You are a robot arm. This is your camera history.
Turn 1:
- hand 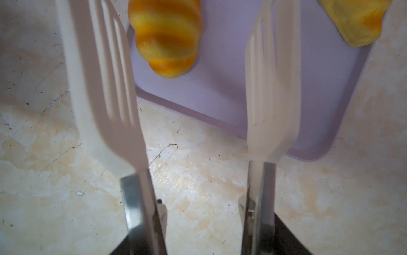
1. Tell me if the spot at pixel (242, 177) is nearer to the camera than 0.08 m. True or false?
false
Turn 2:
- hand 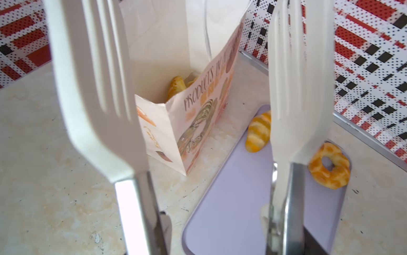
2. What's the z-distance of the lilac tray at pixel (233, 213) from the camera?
Depth: 0.369 m.
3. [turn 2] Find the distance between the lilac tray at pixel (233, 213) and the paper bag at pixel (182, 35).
Roughly 0.352 m.
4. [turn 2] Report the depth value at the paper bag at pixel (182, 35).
The paper bag at pixel (182, 35) sits about 0.347 m away.
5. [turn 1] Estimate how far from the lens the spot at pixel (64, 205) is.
Looks like 0.180 m.
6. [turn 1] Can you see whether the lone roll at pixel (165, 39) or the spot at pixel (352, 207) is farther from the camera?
That would be the spot at pixel (352, 207).
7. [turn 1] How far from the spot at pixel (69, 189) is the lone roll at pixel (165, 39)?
They're about 0.197 m apart.
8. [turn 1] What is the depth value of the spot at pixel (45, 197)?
0.178 m or so.
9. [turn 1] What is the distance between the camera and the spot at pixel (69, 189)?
I'd estimate 0.179 m.
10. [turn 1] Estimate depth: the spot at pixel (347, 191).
0.200 m.
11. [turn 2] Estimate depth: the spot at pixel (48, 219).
Depth: 0.368 m.
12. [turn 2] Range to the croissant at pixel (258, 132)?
Roughly 0.406 m.
